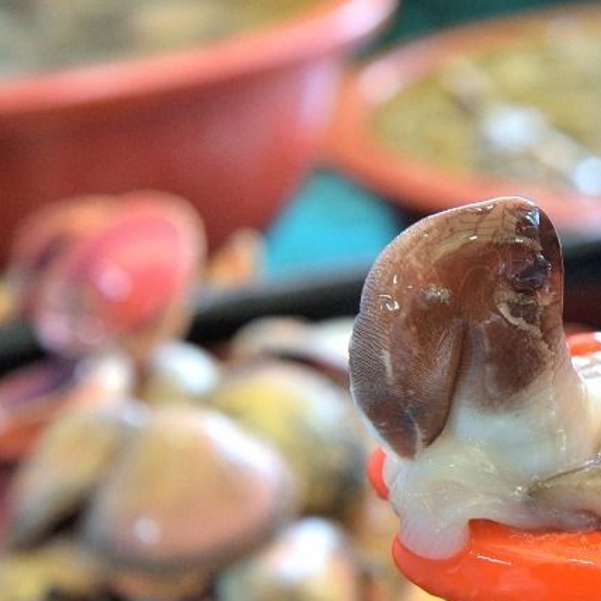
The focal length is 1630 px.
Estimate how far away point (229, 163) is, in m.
0.81
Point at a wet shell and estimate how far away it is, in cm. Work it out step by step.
Location: (187, 494)
Opposite edges: (83, 534), (280, 461)
Apparent size = sqrt((280 - 83)^2 + (534 - 461)^2) = 210 px
Real size ≈ 7.4 cm
Depth = focal length * real size / apparent size = 1630 * 7.4 / 210 = 57.4 cm
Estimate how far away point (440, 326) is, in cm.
34.3
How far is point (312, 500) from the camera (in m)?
0.62
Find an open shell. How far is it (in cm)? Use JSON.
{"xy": [27, 406], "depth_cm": 64.1}
